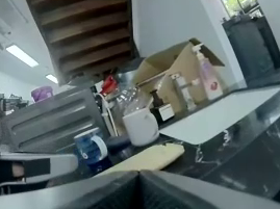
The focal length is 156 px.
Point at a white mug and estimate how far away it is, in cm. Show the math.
Location: (143, 127)
Endpoints: (127, 134), (156, 121)
Size in pixels = sqrt((156 - 127)**2 + (134 - 121)**2) = 32 px
True size ~ 9.0 cm
Depth = focal length * true size / size in pixels = 156 * 9.0 / 32 = 43.9 cm
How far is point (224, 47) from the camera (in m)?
1.098
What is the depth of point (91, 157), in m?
0.369
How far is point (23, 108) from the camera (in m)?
0.659
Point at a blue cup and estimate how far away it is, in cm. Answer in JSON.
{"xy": [86, 147], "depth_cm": 36.8}
